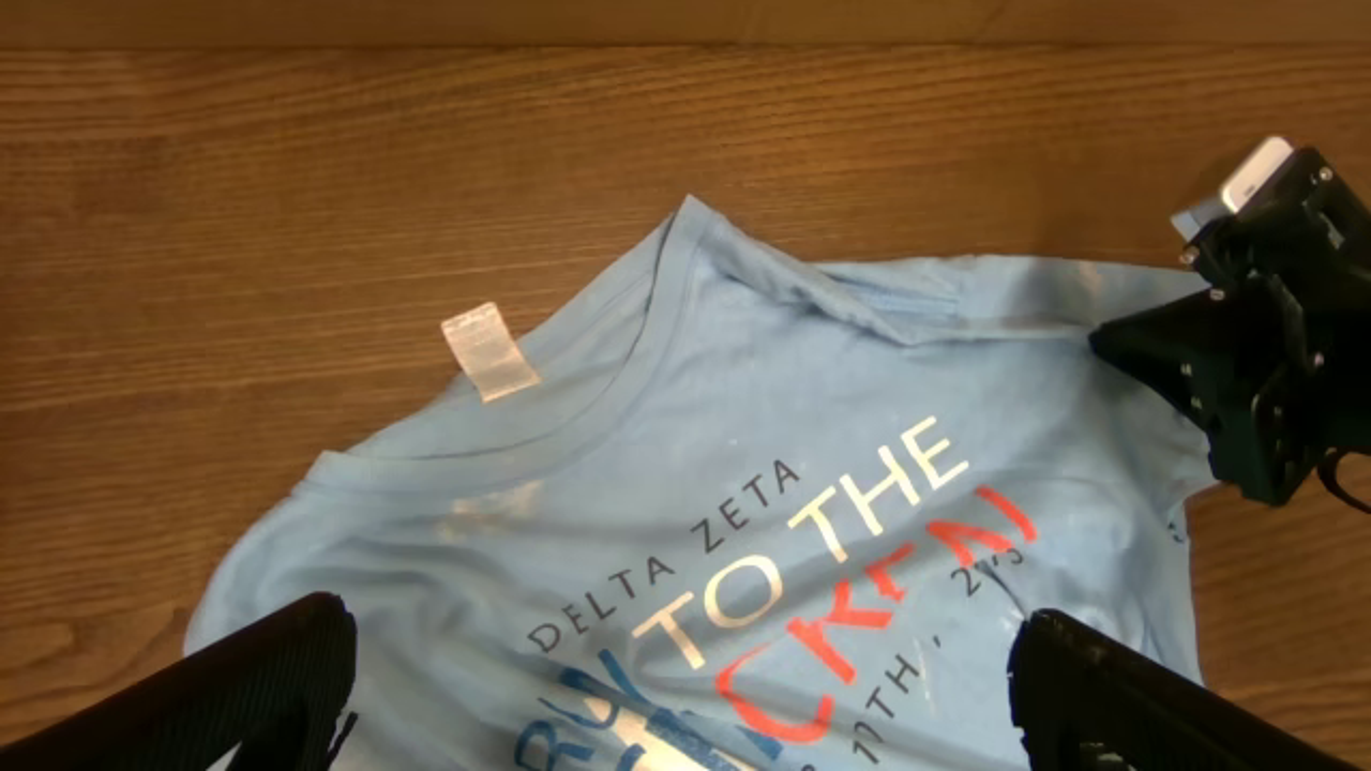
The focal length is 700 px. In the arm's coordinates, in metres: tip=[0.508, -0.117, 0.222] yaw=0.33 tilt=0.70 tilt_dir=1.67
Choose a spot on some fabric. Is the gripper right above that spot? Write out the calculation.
Fabric: at (697, 560)
Spot straight below the gripper: (586, 572)
Error right in the picture ≈ 0.050 m
Error up in the picture ≈ 0.005 m
Picture right, in the arm's axes = (cos(yaw), sin(yaw)) = (cos(0.33), sin(0.33)) = (0.946, 0.324)
Picture up, in the arm's axes = (-sin(yaw), cos(yaw)) = (-0.324, 0.946)
Move = error right × picture right + error up × picture up = 0.050 × (0.946, 0.324) + 0.005 × (-0.324, 0.946) = (0.046, 0.021) m
Target = tip + move = (0.508, -0.117) + (0.046, 0.021) = (0.554, -0.096) m
Distance to move = √(0.046² + 0.021²) = 0.051 m
Lined up (within 0.02 m)? 0.051 ≥ 0.02, so no
